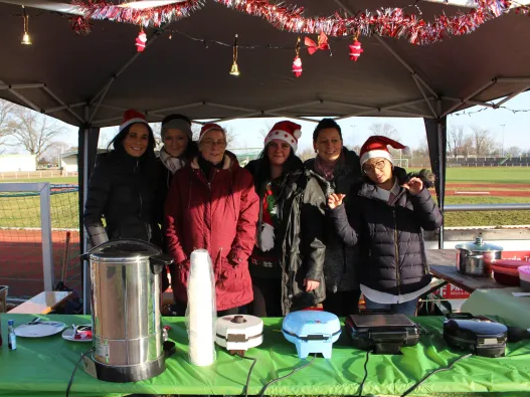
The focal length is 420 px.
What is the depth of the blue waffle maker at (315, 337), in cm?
136.4
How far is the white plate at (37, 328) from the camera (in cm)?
161.9
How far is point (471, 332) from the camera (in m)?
1.39
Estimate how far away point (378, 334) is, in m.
1.40
